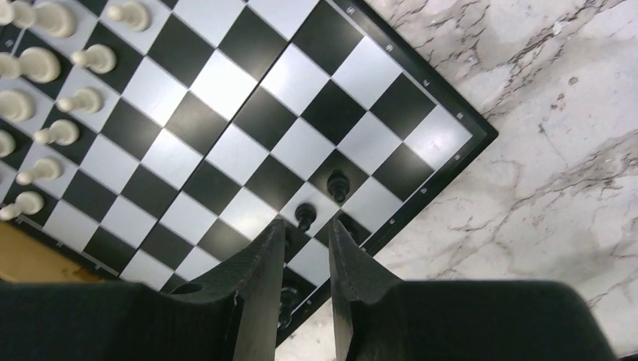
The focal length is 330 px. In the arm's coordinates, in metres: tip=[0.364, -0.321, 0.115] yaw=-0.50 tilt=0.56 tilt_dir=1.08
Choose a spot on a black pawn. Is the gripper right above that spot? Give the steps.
Black pawn: pixel (304, 212)
Spot straight below the gripper: (310, 175)
Error right in the image ≈ -0.004 m
Error up in the image ≈ -0.026 m
Image right, in the arm's axes = (cos(yaw), sin(yaw)) = (cos(-0.50), sin(-0.50)) = (0.878, -0.479)
Image up, in the arm's axes = (-sin(yaw), cos(yaw)) = (0.479, 0.878)
Move = error right × image right + error up × image up = -0.004 × (0.878, -0.479) + (-0.026) × (0.479, 0.878) = (-0.016, -0.021) m
Target = tip + move = (0.364, -0.321) + (-0.016, -0.021) = (0.348, -0.342) m
Distance to move = √((-0.016)² + (-0.021)²) = 0.026 m
Lined up (within 0.02 m)? 0.026 ≥ 0.02, so no
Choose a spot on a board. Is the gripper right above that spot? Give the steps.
Board: pixel (268, 93)
Spot straight below the gripper: (310, 175)
Error right in the image ≈ -0.026 m
Error up in the image ≈ 0.054 m
Image right, in the arm's axes = (cos(yaw), sin(yaw)) = (cos(-0.50), sin(-0.50)) = (0.878, -0.479)
Image up, in the arm's axes = (-sin(yaw), cos(yaw)) = (0.479, 0.878)
Move = error right × image right + error up × image up = -0.026 × (0.878, -0.479) + 0.054 × (0.479, 0.878) = (0.003, 0.060) m
Target = tip + move = (0.364, -0.321) + (0.003, 0.060) = (0.367, -0.261) m
Distance to move = √(0.003² + 0.060²) = 0.060 m
Lined up (within 0.02 m)? 0.060 ≥ 0.02, so no
